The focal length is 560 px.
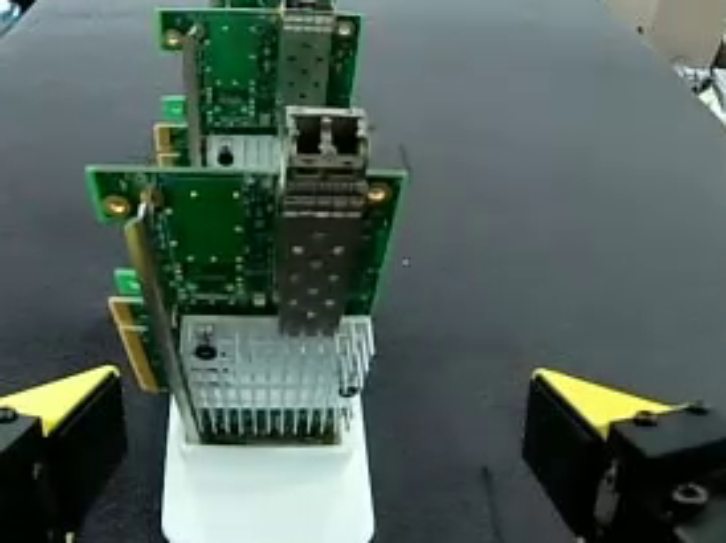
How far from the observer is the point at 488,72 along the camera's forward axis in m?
0.451

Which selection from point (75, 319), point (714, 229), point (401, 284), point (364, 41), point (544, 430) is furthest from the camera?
point (364, 41)

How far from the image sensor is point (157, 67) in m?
0.396

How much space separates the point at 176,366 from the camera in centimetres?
14.4

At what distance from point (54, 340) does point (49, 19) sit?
37.3 cm

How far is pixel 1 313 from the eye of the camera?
0.237m

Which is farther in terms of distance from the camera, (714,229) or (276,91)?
(714,229)

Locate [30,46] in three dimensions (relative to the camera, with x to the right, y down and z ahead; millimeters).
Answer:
(-296, -190, 401)

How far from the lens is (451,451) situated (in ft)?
0.757

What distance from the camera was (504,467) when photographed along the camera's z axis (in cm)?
22.8

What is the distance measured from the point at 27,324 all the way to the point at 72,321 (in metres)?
0.024

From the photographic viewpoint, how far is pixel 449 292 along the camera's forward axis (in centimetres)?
28.9

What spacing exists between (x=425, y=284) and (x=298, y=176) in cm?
19.8

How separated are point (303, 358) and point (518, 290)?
17.8cm

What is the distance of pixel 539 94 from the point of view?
1.438 feet

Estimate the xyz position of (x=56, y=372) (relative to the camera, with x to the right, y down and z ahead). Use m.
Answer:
(-0.137, 0.051, 0.225)

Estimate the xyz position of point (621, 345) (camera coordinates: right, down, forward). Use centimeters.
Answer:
(13.9, 4.4, 27.8)

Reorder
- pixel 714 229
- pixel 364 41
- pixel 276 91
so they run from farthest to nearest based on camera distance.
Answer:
pixel 364 41
pixel 714 229
pixel 276 91

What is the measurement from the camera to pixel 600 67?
0.492 metres

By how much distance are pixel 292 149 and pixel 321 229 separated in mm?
16

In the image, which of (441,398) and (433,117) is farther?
(433,117)

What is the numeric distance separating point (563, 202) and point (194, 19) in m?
0.270

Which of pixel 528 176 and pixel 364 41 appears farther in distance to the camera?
pixel 364 41
